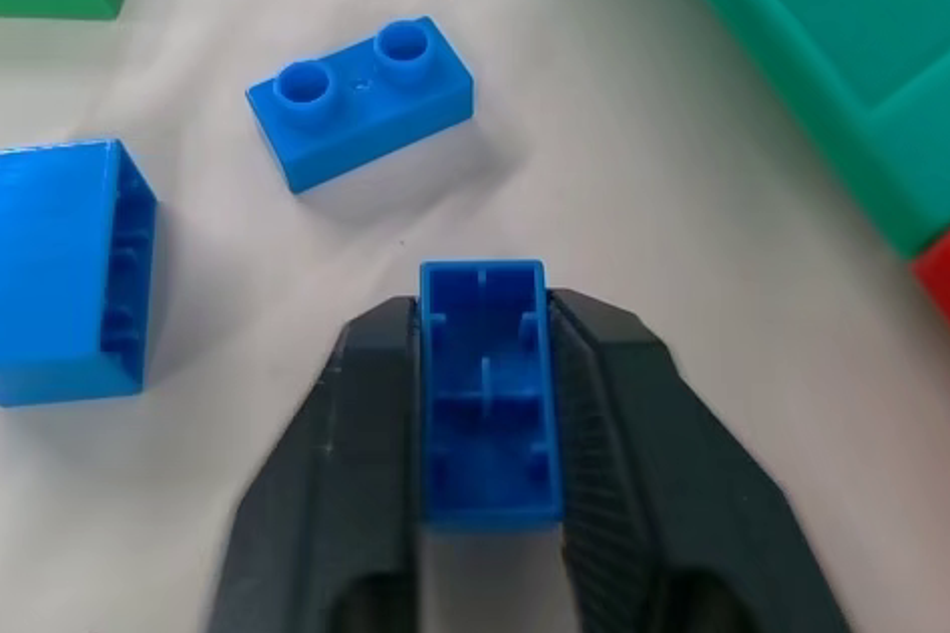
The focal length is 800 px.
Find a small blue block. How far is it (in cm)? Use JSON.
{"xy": [41, 324], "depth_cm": 9.4}
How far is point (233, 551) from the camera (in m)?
0.06
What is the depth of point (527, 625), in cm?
8.7
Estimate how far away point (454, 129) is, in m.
0.12
